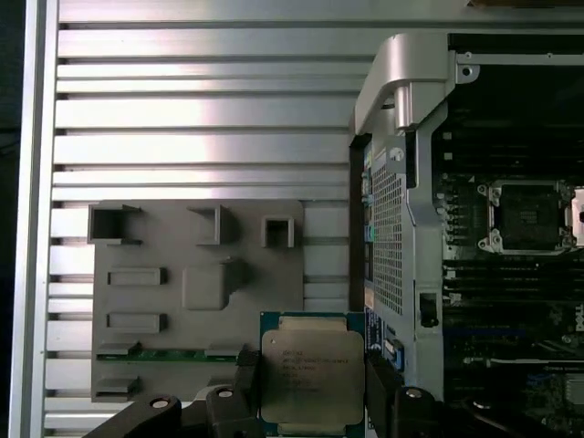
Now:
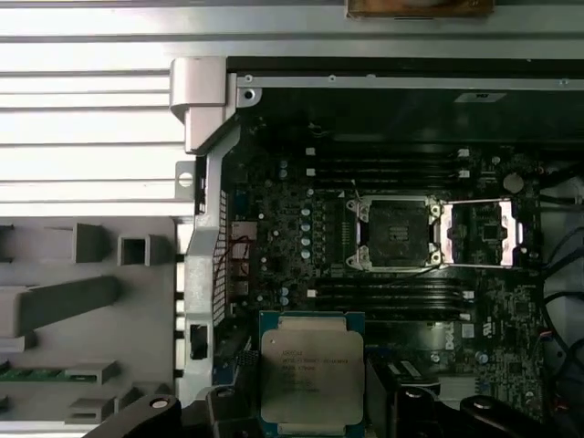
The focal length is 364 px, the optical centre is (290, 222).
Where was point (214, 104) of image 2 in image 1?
[436, 80]
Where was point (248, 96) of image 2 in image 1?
[466, 73]
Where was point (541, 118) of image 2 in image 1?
out of view
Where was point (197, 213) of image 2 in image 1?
[408, 187]
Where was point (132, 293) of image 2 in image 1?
[261, 276]
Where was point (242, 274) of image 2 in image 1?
hidden
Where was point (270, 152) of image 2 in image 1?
hidden
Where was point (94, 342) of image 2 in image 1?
[224, 324]
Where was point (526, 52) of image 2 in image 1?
out of view
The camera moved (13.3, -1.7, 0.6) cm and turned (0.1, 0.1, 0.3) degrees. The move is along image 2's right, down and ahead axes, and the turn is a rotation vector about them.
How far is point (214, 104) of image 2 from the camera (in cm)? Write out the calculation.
Same point in image 1: (436, 80)
Lens distortion: small
Corrected for the turn = (436, 80) rotated by (-0.1, -0.1, -0.3) degrees = (434, 80)
Disparity in x = 434 - 214 = 220 px
Pixels from centre = 434 - 290 = 144 px
Depth = (focal length * move right - pixels from centre * move ahead) / disparity = (364 * 13.3 - 144 * 0.6) / 220 = (4841.2 - 86.4) / 220 = 4754.8 / 220 = 21.6 cm
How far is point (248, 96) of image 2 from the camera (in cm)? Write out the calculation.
Same point in image 1: (466, 73)
Lens distortion: small
Corrected for the turn = (466, 73) rotated by (-0.1, -0.1, -0.3) degrees = (464, 73)
Disparity in x = 464 - 248 = 216 px
Pixels from centre = 464 - 290 = 174 px
Depth = (focal length * move right - pixels from centre * move ahead) / disparity = (364 * 13.3 - 174 * 0.6) / 216 = (4841.2 - 104.4) / 216 = 4736.8 / 216 = 21.9 cm
